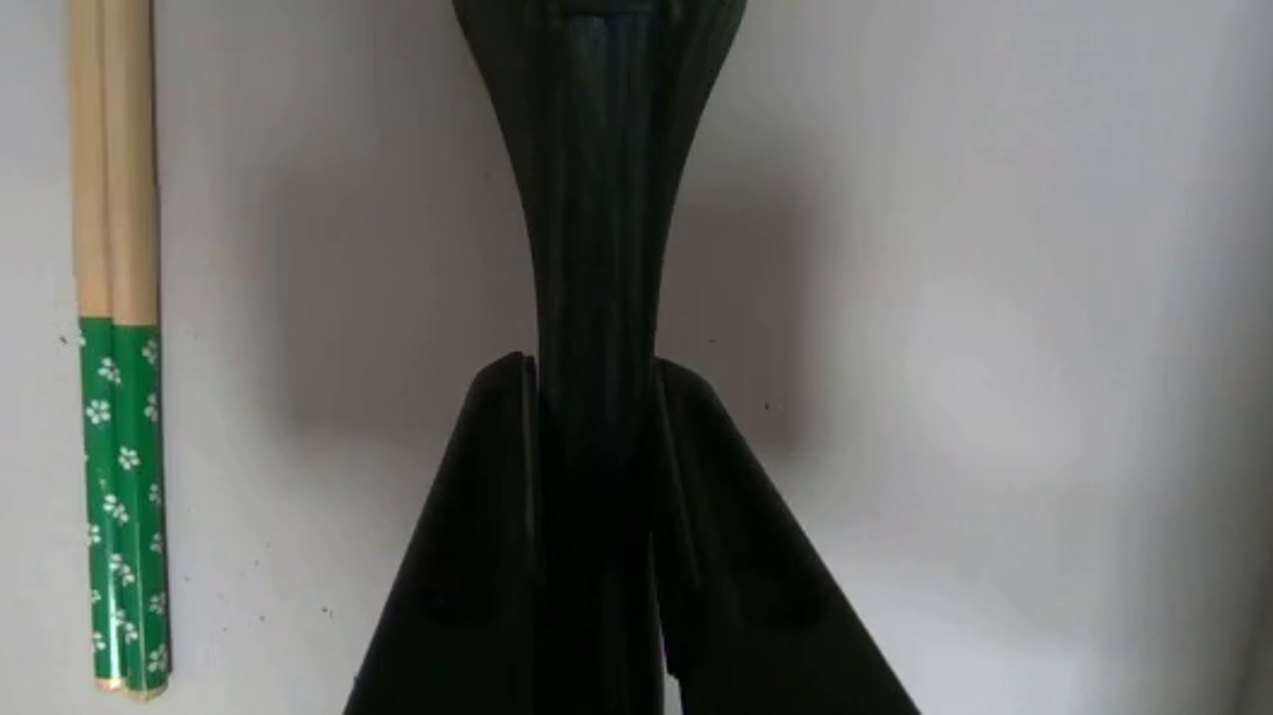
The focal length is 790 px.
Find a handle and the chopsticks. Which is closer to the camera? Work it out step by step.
Handle: pixel (593, 169), depth ≈ 9.2 cm
Chopsticks: pixel (119, 335), depth ≈ 14.1 cm
Comparison: 9.2 < 14.1
Closer: handle
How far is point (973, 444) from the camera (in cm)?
15.2
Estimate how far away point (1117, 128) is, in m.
0.140
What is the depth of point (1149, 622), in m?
0.158
